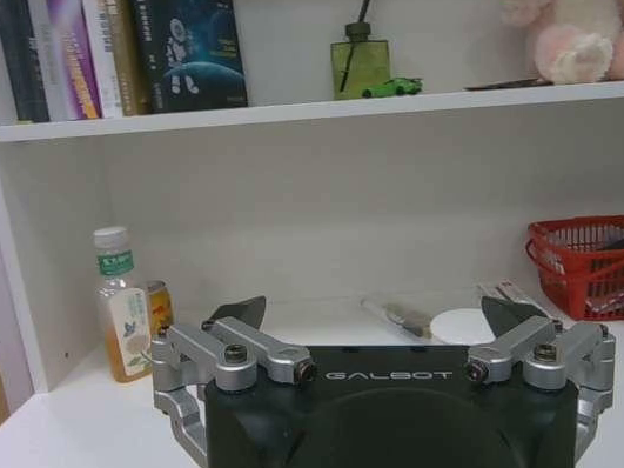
The bottle at pixel x=122, y=301 — real length?
Answer: 0.204m.
Using depth, how far is the red basket at pixel x=596, y=283 from the green reed diffuser at pixel x=361, y=60?
Answer: 0.475m.
I need to know which is nearer the camera, the green reed diffuser or the bottle at pixel x=122, y=301.
Answer: The bottle.
From the camera, how far is the red basket?
Answer: 0.655m.
